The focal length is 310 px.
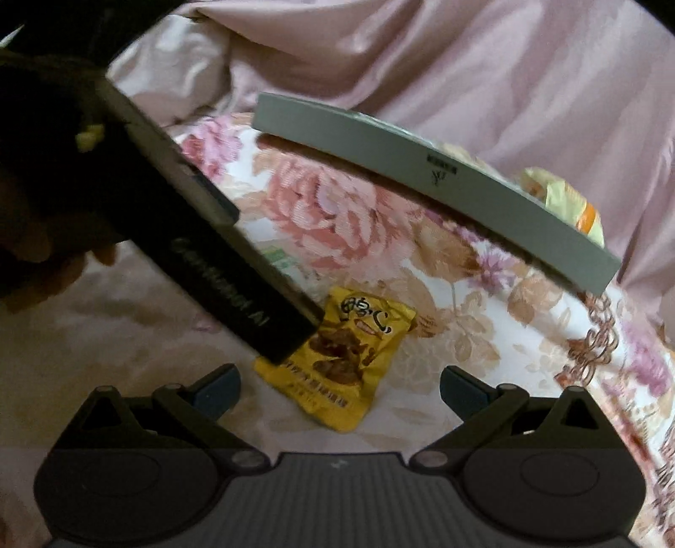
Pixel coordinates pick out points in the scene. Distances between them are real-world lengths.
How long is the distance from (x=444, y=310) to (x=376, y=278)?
0.06 metres

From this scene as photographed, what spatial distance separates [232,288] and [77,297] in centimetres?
13.4

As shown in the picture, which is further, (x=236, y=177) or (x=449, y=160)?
(x=236, y=177)

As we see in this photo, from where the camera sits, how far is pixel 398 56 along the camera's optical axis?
362 mm

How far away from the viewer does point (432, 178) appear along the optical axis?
0.694 ft

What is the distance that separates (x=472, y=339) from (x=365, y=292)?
86 millimetres

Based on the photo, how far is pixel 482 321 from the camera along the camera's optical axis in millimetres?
226

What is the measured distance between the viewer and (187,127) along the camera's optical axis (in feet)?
1.17

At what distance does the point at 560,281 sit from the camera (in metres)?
0.21

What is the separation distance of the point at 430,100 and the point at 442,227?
0.36 meters

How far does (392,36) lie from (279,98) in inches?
11.27

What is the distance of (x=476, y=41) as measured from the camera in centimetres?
37.8

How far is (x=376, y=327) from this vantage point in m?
0.19

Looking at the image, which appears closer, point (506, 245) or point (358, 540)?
point (358, 540)

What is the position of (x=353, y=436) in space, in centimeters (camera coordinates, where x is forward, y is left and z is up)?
(14.0, -0.6, -6.9)

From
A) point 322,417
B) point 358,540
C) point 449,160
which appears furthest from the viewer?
point 449,160

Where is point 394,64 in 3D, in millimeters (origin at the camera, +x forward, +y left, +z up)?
(375, -82, 347)

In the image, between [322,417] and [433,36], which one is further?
[433,36]

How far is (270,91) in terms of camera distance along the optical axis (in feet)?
1.25

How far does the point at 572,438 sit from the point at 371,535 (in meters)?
0.05

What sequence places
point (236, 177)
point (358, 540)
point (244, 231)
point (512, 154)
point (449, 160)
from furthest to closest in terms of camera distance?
point (512, 154) > point (236, 177) > point (244, 231) > point (449, 160) > point (358, 540)

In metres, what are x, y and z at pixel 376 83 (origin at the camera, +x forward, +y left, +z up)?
(0.400, -0.056, 0.324)

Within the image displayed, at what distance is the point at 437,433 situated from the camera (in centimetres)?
15.2
